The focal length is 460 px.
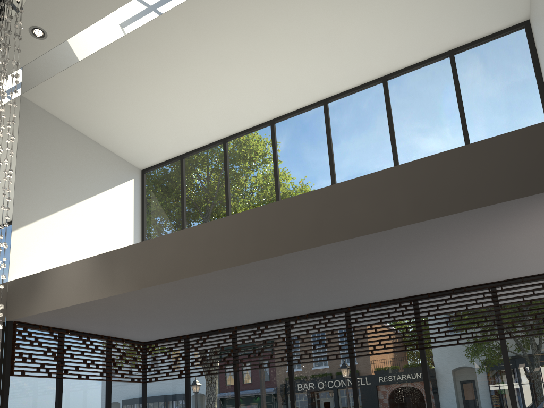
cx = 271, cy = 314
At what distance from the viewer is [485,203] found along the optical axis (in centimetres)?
319

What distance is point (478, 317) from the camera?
516 cm

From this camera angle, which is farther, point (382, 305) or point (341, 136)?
point (341, 136)

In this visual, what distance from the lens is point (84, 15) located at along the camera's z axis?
507 centimetres

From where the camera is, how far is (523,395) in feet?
16.1

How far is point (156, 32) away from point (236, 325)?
3.78m

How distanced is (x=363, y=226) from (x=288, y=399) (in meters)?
3.19

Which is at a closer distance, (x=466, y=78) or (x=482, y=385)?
(x=482, y=385)

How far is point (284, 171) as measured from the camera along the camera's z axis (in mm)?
6799

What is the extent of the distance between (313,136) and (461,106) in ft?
6.58

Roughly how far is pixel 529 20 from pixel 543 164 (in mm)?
3746

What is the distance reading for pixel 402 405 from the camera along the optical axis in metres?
5.46

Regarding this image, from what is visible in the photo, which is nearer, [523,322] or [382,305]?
[523,322]

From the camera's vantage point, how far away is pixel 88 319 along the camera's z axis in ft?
18.6

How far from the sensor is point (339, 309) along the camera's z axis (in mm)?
5966

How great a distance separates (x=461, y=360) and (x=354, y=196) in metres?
2.64

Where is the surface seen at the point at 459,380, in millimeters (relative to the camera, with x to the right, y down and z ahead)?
(2137, 752, 5213)

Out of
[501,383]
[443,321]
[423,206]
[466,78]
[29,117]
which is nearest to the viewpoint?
[423,206]

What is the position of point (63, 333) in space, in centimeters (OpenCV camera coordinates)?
(-276, 26, 606)

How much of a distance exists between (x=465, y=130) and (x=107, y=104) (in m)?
4.84

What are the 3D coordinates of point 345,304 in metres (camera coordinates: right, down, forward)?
(0.92, -0.12, 5.74)

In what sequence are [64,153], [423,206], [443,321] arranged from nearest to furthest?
1. [423,206]
2. [443,321]
3. [64,153]

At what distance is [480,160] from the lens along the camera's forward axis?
10.7ft
